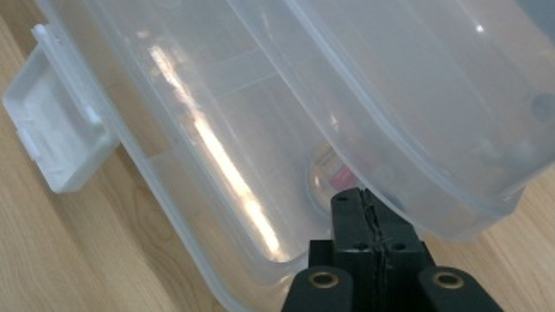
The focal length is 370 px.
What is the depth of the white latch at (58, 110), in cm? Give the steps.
Real size ≈ 6.9 cm
Opposite edges: (28, 59), (94, 170)
Apparent size = √((94 - 28)² + (170 - 59)²) = 129 px
Distance from the camera = focal length · real size / apparent size = 370 · 6.9 / 129 = 19.8 cm
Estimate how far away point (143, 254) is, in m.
0.246
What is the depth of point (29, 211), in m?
0.238
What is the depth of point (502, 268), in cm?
31.2
